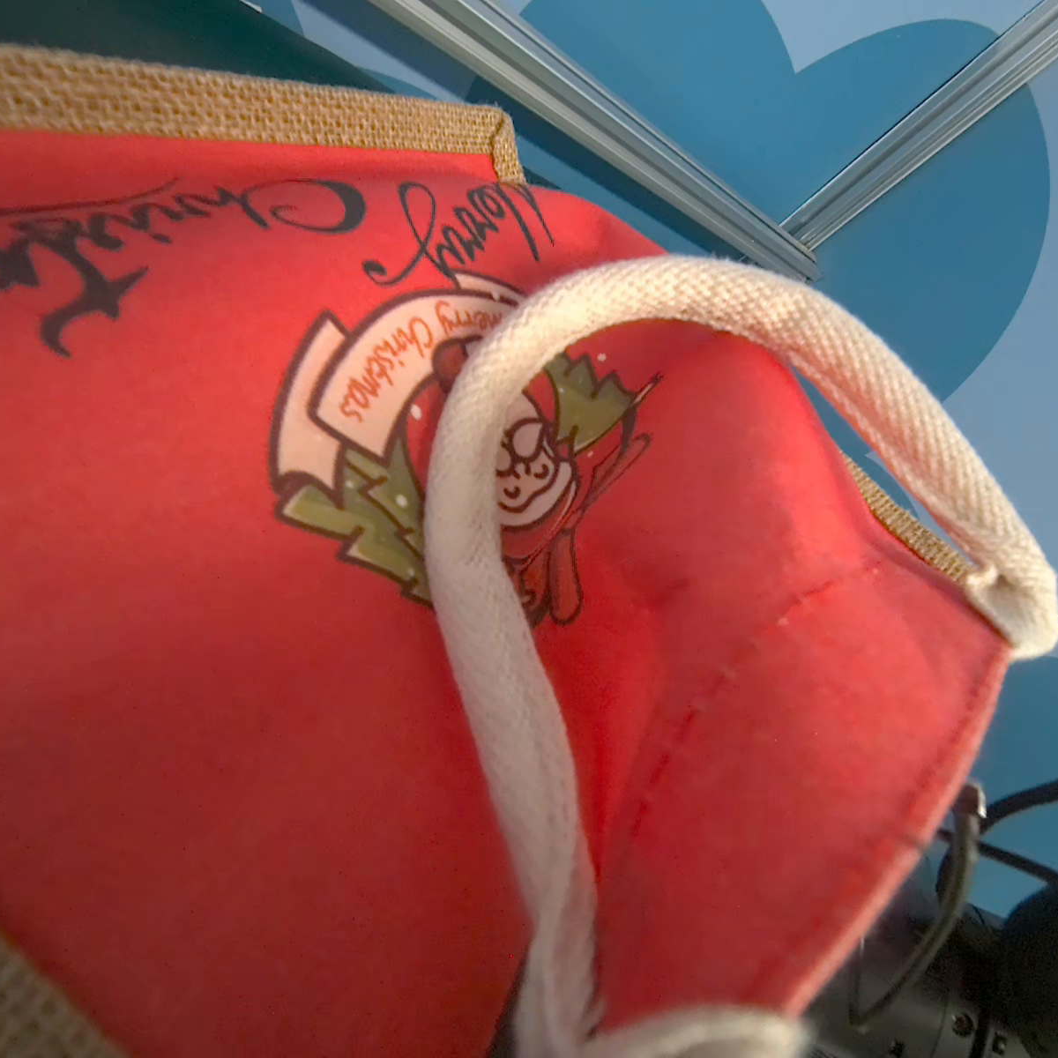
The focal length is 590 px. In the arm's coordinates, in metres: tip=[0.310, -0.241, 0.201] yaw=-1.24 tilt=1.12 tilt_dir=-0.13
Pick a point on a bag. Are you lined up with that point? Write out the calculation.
Bag: at (160, 619)
Spot straight below the gripper: (587, 875)
Gap right in the picture ≈ -0.063 m
Gap up in the picture ≈ 0.031 m
Picture right, in the arm's axes = (cos(yaw), sin(yaw)) = (cos(-1.24), sin(-1.24)) = (0.325, -0.946)
Picture up, in the arm's axes = (-sin(yaw), cos(yaw)) = (0.946, 0.325)
Move = gap right × picture right + gap up × picture up = -0.063 × (0.325, -0.946) + 0.031 × (0.946, 0.325) = (0.009, 0.070) m
Target = tip + move = (0.310, -0.241) + (0.009, 0.070) = (0.319, -0.171) m
Length of the move = √(0.009² + 0.070²) = 0.071 m
Lined up (within 0.02 m)? 0.071 ≥ 0.02, so no
